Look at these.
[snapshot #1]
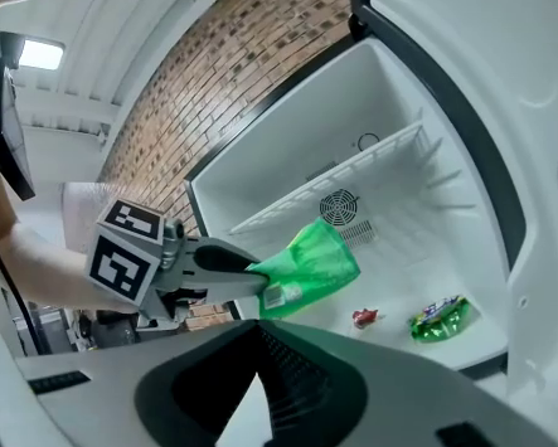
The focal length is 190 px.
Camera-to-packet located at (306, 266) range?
8 in
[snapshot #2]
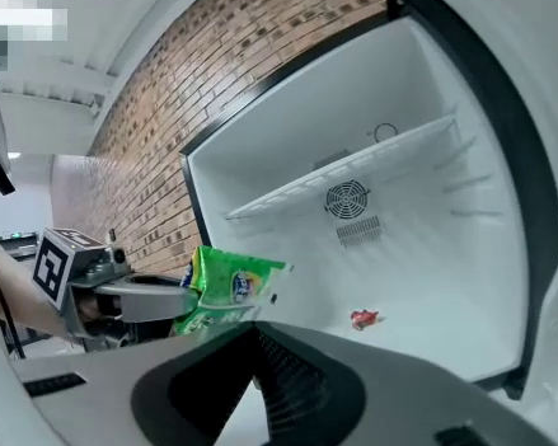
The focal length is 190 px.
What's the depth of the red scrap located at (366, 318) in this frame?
13 in
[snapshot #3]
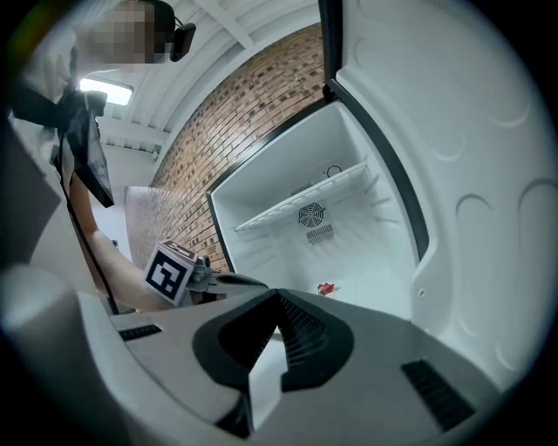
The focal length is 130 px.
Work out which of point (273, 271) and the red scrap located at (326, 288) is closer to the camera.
the red scrap located at (326, 288)
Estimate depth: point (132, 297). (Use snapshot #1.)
6 in
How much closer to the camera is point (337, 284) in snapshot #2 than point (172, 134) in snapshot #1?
18 in
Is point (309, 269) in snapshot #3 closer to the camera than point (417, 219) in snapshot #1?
no
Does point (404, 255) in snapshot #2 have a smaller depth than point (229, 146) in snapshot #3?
yes
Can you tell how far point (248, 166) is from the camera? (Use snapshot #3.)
11 in
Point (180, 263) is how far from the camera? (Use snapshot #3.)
6 in
